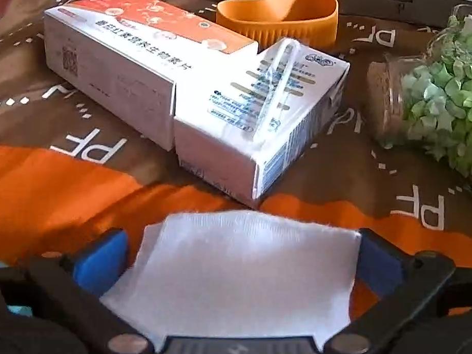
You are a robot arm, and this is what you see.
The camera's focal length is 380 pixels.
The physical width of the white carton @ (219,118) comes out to 6.3 centimetres.
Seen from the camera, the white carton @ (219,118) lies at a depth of 19.3 centimetres.
